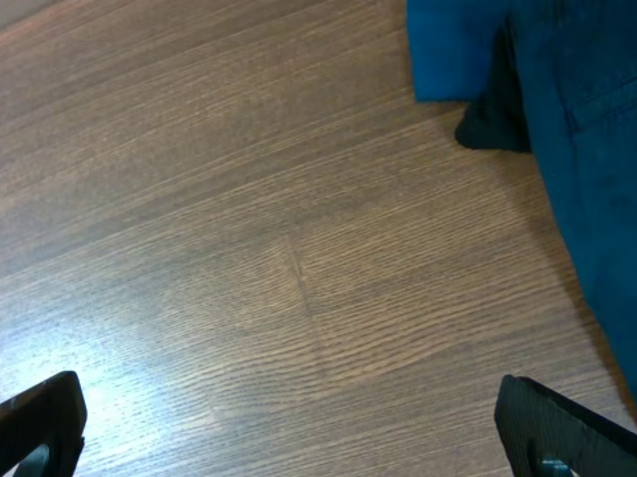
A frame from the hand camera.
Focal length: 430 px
Input: What depth would a depth sensor at the camera report for the spot at pixel (496, 52)?
Output: about 26.3 cm
Input: What depth would a depth sensor at the camera report for the spot at pixel (611, 354)?
Output: about 23.7 cm
Input: What depth would a depth sensor at the camera report for the spot at pixel (564, 415)?
Output: about 7.6 cm
Input: What depth would a depth sensor at the camera report for the spot at pixel (158, 400)?
Output: about 27.0 cm
